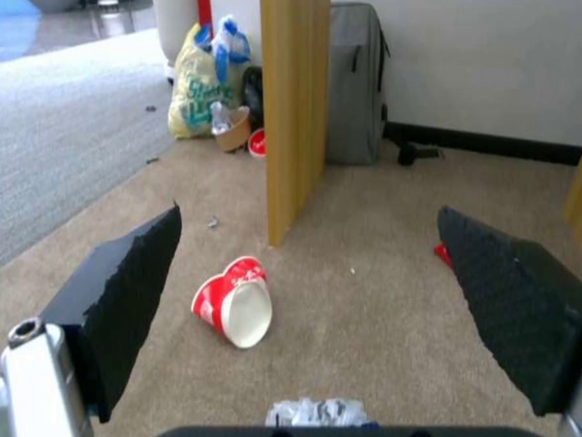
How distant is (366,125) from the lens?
998 millimetres

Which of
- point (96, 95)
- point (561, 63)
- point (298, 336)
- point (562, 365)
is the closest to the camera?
point (562, 365)

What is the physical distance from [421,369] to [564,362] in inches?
19.59

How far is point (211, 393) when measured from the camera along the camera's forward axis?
492 mm

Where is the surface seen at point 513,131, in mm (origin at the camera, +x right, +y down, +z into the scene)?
(741, -217, 1052)

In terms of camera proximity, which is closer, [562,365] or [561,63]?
[562,365]

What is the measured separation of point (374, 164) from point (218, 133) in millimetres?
537

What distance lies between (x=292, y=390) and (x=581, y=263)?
674mm

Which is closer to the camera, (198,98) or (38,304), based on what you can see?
(38,304)

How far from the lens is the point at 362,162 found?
103.5cm

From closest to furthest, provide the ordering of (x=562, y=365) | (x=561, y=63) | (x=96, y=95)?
1. (x=562, y=365)
2. (x=561, y=63)
3. (x=96, y=95)

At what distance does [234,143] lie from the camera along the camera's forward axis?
1.110 m

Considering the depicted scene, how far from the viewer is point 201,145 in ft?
3.895

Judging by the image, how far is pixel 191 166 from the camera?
3.488ft

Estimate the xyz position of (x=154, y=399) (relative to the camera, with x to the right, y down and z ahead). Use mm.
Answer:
(-215, 213, 485)

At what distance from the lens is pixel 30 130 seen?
4.379 feet

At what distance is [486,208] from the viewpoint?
0.855 metres

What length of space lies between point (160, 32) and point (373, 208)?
54.91 inches

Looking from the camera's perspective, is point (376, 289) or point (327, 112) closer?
point (376, 289)

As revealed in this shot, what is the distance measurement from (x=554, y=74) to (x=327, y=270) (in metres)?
0.876

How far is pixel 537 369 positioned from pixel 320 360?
18.88 inches

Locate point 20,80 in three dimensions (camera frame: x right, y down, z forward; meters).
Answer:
(-1.740, -0.668, 1.971)

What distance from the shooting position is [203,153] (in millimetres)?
1139
